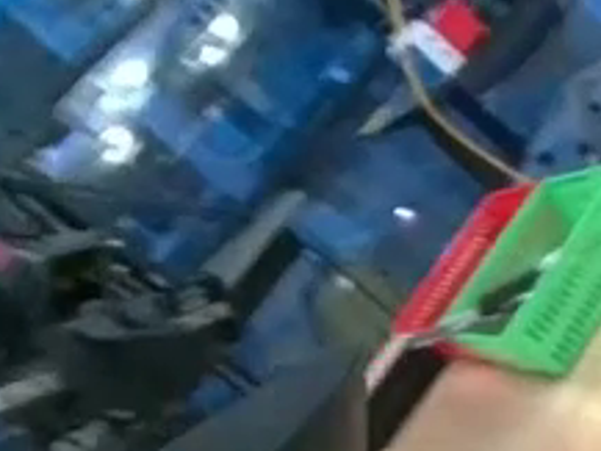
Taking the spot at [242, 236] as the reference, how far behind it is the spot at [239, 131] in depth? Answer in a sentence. I'd say 2.63 meters.
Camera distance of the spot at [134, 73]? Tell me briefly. Depth: 3.91 meters.
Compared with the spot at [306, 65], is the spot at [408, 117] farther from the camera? nope
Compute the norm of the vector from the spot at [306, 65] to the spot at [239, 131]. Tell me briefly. Just about 0.41 meters.
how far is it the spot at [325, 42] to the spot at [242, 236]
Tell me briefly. Roughly 2.82 meters in a straight line.
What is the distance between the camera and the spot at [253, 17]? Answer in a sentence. It's 3.98 meters away.
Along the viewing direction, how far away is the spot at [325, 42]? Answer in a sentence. I'd say 4.04 meters.
